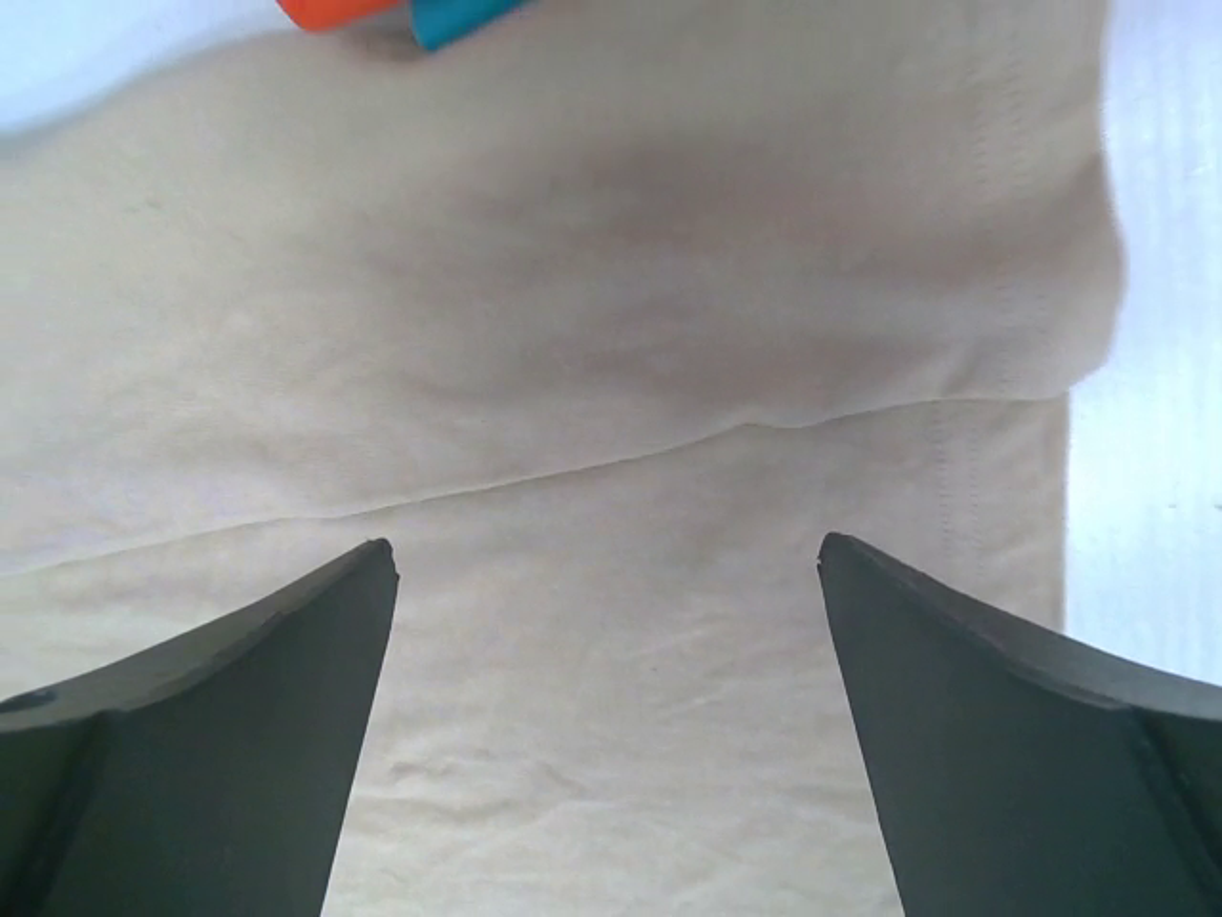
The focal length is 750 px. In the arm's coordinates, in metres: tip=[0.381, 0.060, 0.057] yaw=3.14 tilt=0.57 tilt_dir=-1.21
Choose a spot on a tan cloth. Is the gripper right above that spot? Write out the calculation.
Tan cloth: at (575, 304)
Spot straight below the gripper: (648, 471)
Error right in the picture: about -0.018 m
Error up in the picture: about 0.041 m
Picture right, in the arm's axes = (cos(yaw), sin(yaw)) = (cos(3.14), sin(3.14)) = (-1.000, 0.002)
Picture up, in the arm's axes = (-sin(yaw), cos(yaw)) = (-0.002, -1.000)
Move = error right * picture right + error up * picture up = -0.018 * (-1.000, 0.002) + 0.041 * (-0.002, -1.000) = (0.018, -0.041) m
Goal = tip + move = (0.381, 0.060) + (0.018, -0.041) = (0.399, 0.019) m
Distance to move = sqrt(0.018^2 + (-0.041)^2) = 0.045 m
Lined up (within 0.02 m)? 0.045 >= 0.02, so no
